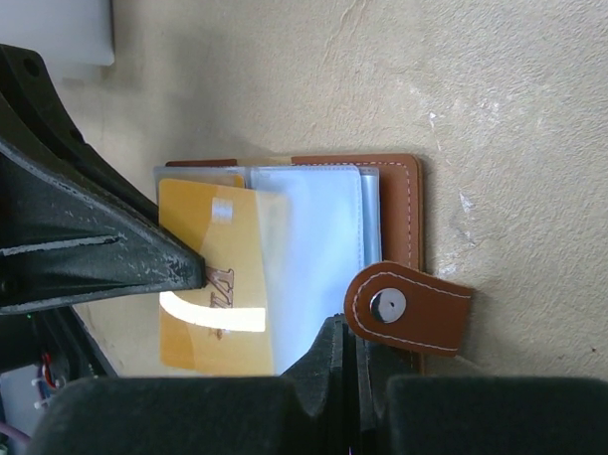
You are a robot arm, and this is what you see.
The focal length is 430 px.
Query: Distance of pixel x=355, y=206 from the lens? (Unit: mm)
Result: 144 mm
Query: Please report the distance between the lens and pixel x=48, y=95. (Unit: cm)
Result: 19.7 cm
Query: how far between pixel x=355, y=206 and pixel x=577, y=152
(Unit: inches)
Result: 2.7 in
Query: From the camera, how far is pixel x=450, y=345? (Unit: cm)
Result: 12.1 cm
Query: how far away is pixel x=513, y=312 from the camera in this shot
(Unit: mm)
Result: 115 mm
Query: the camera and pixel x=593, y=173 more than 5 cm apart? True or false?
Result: True
